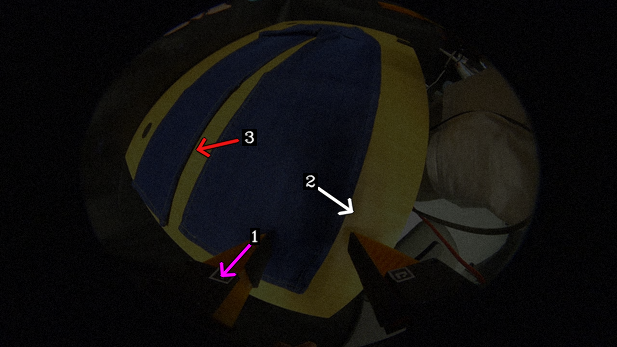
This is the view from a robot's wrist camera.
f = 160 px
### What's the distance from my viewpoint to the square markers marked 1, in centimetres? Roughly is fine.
Close to 6 cm.

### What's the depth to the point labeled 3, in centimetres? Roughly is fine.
It's about 18 cm away.

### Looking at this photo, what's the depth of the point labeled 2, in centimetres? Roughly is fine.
15 cm, roughly.

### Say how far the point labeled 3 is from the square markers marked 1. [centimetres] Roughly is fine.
About 20 cm apart.

